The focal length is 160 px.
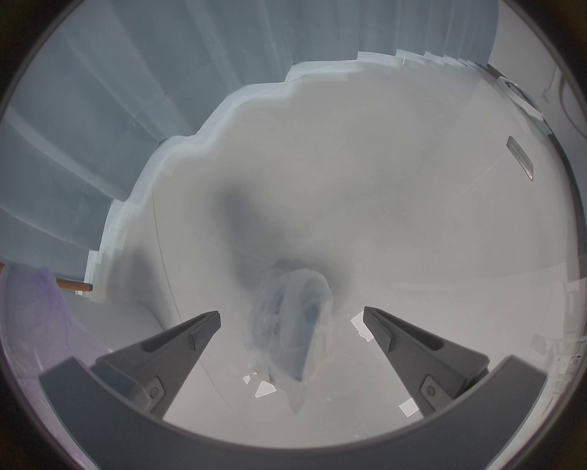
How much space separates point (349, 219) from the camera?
177mm

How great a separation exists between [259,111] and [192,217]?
26.1 centimetres

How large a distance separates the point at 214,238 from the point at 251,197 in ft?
0.257

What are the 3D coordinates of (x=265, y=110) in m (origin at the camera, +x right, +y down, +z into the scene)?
(-0.059, -0.269, 0.281)

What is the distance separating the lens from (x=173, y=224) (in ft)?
0.765

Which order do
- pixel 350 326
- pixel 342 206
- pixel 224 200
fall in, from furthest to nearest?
pixel 224 200, pixel 342 206, pixel 350 326

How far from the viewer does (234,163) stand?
24.5 centimetres

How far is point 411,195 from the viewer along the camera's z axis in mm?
168

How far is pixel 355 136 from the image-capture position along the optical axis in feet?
0.703

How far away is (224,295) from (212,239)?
0.260 ft

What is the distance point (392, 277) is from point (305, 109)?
32.2 centimetres

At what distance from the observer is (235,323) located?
0.167 meters

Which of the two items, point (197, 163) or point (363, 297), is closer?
point (363, 297)

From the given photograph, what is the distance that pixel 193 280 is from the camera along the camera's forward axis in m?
0.195

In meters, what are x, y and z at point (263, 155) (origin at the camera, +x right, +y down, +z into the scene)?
(-0.048, -0.129, 0.236)

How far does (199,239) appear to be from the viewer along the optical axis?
21.3cm

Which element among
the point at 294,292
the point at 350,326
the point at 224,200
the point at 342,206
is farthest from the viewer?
the point at 224,200

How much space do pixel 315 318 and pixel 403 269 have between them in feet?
0.428

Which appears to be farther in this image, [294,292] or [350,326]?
[350,326]

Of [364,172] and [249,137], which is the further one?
[249,137]

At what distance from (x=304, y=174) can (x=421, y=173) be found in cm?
16.8

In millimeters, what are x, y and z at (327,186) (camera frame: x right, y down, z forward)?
(45, -64, 197)

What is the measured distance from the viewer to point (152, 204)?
0.264 meters
